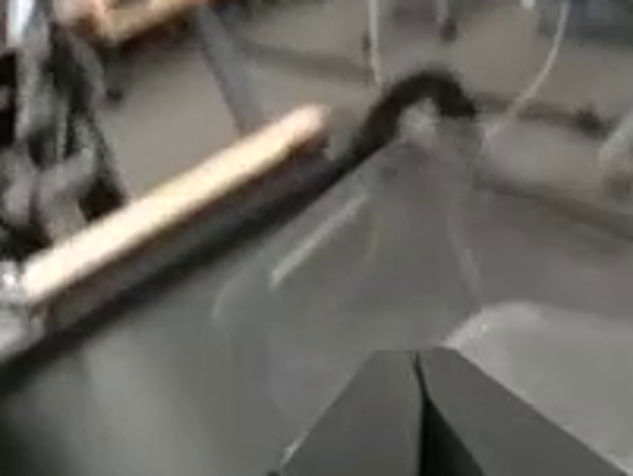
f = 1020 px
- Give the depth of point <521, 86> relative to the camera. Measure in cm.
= 318
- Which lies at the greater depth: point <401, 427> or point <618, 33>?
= point <618, 33>
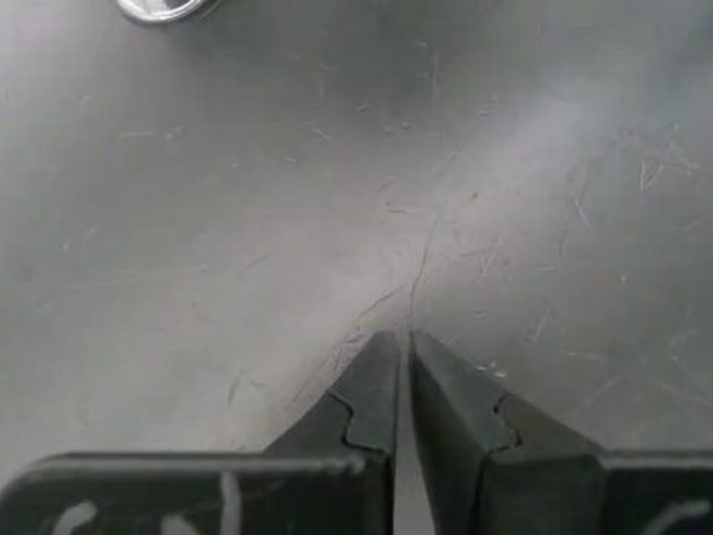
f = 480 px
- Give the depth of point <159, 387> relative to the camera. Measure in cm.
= 21
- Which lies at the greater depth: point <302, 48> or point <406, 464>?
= point <302, 48>
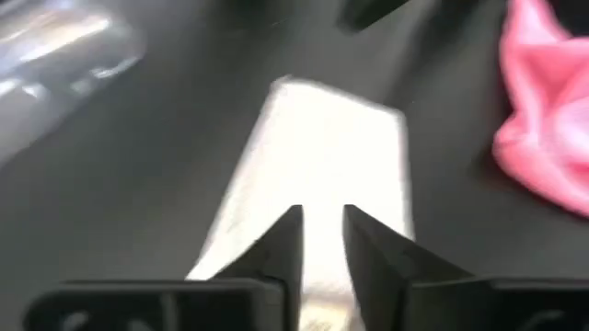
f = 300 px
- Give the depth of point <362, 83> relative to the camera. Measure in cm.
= 28
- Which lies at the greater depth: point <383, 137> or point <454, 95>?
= point <454, 95>
